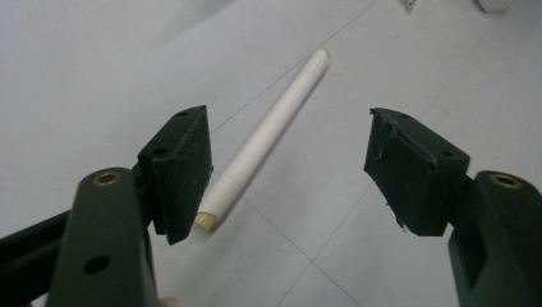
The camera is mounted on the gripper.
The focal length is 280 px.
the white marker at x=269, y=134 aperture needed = 0.012 m
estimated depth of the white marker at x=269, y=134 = 0.167 m
